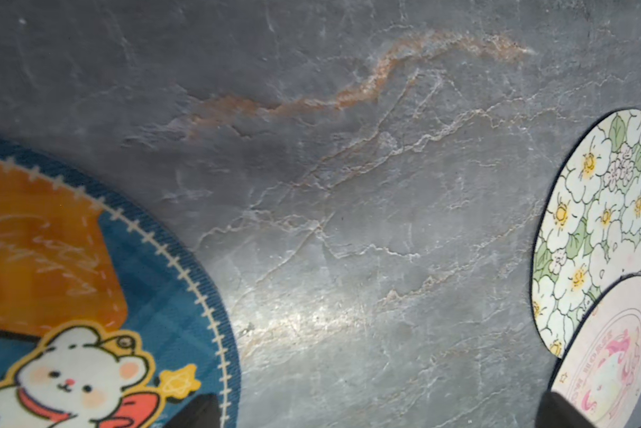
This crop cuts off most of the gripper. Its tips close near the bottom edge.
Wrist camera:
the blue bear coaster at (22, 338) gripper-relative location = Left 10.3 cm, up 0.9 cm, forward 1.7 cm
